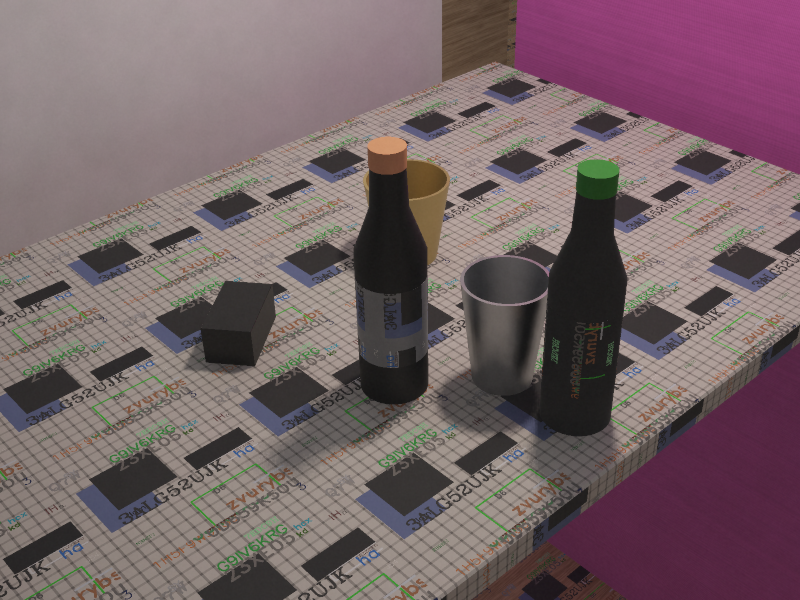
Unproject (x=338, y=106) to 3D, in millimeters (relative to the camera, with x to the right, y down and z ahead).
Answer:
(-89, -280, 1525)

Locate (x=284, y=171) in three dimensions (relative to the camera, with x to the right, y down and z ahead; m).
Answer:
(-0.138, -0.154, 1.262)

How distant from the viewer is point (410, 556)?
76.6cm

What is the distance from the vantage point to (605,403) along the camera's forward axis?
33.74 inches

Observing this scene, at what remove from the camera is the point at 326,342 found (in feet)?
3.218

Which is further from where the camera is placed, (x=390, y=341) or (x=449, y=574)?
(x=390, y=341)

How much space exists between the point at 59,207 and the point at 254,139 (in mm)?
290

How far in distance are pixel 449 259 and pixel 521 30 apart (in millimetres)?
584

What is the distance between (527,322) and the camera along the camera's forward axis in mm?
861

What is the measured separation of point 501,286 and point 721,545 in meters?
0.943

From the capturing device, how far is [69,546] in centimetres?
78.1

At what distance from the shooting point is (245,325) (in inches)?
36.98

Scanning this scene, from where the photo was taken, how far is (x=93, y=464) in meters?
0.852

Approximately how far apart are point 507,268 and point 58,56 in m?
0.615

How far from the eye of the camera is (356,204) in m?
1.193

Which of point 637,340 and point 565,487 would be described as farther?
point 637,340

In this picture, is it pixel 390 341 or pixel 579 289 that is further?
pixel 390 341
